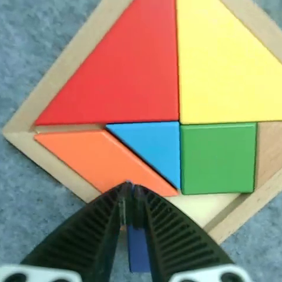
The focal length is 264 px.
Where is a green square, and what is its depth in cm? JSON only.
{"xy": [218, 157], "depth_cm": 12.5}
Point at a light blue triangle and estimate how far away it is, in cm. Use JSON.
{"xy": [154, 144], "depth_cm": 12.5}
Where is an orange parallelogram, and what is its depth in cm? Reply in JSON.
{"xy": [102, 155], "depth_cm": 12.8}
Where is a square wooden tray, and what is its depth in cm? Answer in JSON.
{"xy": [57, 79], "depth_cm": 11.9}
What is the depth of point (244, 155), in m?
0.125
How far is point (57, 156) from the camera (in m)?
0.129
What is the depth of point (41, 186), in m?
0.141
